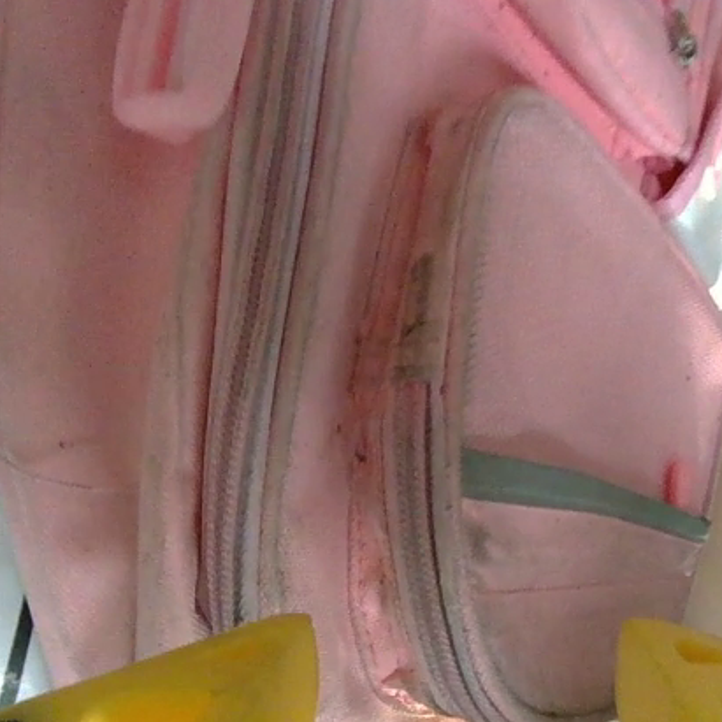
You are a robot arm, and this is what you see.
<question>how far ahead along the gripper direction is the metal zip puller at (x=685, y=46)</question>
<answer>~15.8 centimeters.</answer>
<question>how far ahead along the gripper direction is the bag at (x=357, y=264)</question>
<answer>~5.8 centimeters.</answer>
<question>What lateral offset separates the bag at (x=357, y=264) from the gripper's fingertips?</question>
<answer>1.9 centimeters left.</answer>
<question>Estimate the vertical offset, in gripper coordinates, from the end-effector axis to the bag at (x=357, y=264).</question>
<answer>3.6 centimeters up.</answer>
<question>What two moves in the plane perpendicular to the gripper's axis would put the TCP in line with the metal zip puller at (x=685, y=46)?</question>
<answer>6.7 centimeters right / 7.3 centimeters up.</answer>
